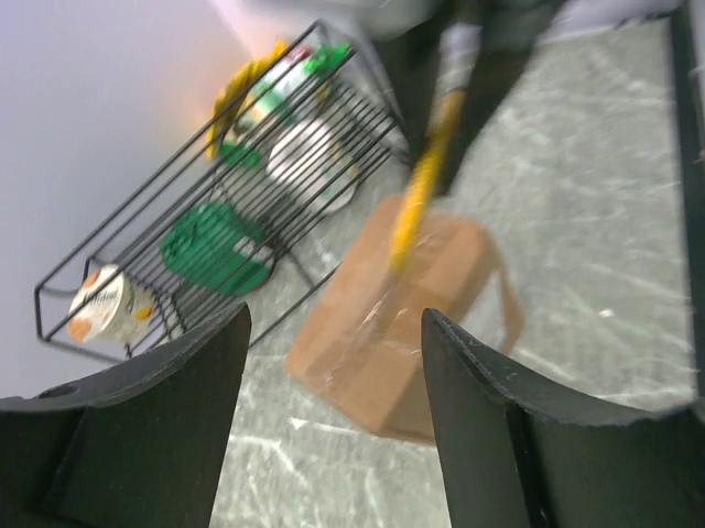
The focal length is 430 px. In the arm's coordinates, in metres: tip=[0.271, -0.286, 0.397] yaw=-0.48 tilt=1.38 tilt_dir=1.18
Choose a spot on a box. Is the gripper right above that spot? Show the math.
Box: at (366, 369)
Where the gripper would land: (490, 437)
Offset right in the image ~ -0.053 m
Offset up in the image ~ 0.026 m
Image right, in the arm's axes = (cos(yaw), sin(yaw)) = (cos(-0.48), sin(-0.48)) = (0.887, -0.462)
Image up, in the arm's axes = (-sin(yaw), cos(yaw)) = (0.462, 0.887)
Move = offset right * image right + offset up * image up = -0.053 * (0.887, -0.462) + 0.026 * (0.462, 0.887) = (-0.035, 0.048) m
Target = tip + move = (0.271, -0.286) + (-0.035, 0.048) = (0.236, -0.238) m
Distance to move = sqrt((-0.035)**2 + 0.048**2) = 0.059 m
Lined up (within 0.02 m)? 0.059 >= 0.02, so no
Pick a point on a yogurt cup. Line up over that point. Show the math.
Yogurt cup: at (116, 316)
Where the gripper would land: (490, 437)
Offset right in the image ~ -0.364 m
Offset up in the image ~ 0.116 m
Image right, in the arm's axes = (cos(yaw), sin(yaw)) = (cos(-0.48), sin(-0.48)) = (0.887, -0.462)
Image up, in the arm's axes = (-sin(yaw), cos(yaw)) = (0.462, 0.887)
Move = offset right * image right + offset up * image up = -0.364 * (0.887, -0.462) + 0.116 * (0.462, 0.887) = (-0.269, 0.271) m
Target = tip + move = (0.271, -0.286) + (-0.269, 0.271) = (0.002, -0.015) m
Distance to move = sqrt((-0.269)**2 + 0.271**2) = 0.382 m
Lined up to begin with (within 0.02 m)? 0.382 >= 0.02, so no
